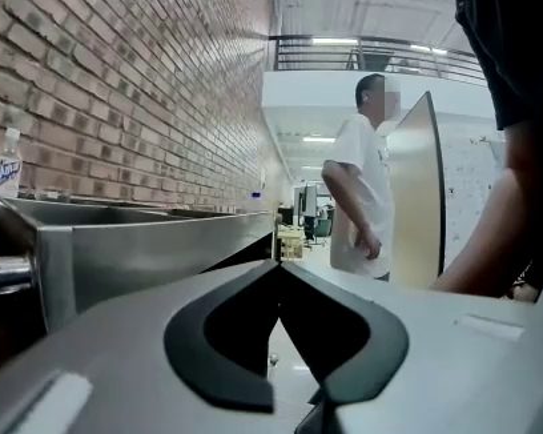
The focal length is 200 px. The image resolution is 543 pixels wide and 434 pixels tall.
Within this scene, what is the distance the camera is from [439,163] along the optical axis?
91.6 centimetres

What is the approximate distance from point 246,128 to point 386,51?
292.6 centimetres

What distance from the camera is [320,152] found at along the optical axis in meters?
4.715

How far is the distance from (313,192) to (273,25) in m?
4.210

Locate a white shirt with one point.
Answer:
[362,179]

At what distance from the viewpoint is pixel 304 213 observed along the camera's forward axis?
5601mm

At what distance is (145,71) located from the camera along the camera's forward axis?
1.923 feet

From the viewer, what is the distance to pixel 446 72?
2197 mm

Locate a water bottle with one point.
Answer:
(8, 176)

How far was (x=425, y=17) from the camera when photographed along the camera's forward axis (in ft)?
8.319

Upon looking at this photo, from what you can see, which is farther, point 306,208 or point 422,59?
point 306,208

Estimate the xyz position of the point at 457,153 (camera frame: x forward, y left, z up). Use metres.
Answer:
(1.544, -1.920, 0.539)

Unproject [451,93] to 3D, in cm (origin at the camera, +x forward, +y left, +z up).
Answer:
(207.9, -287.1, 175.1)

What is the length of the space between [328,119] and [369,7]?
3.359m

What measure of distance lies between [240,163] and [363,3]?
480.6 centimetres

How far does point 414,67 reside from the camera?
2.313 meters

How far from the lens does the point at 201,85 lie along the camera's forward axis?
101.3 cm

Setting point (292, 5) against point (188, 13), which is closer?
point (188, 13)

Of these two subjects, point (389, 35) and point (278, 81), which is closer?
point (278, 81)
